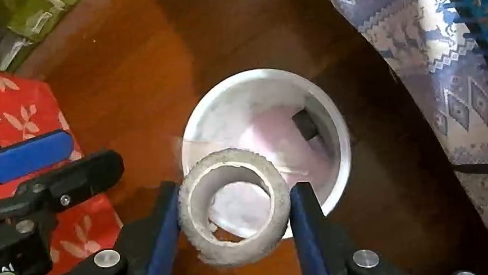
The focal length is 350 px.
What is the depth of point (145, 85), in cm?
63.6
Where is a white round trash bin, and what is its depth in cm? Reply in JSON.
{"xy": [270, 112], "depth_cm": 52.9}
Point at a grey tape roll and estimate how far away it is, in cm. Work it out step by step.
Position in the image: (220, 168)
Edges: (234, 148), (234, 266)
Size in pixels = 266 - 148 = 118 px
Actual size ≈ 3.9 cm
Depth = focal length × actual size / size in pixels = 350 × 3.9 / 118 = 11.6 cm
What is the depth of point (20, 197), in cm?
10.9
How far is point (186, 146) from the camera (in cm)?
38.7
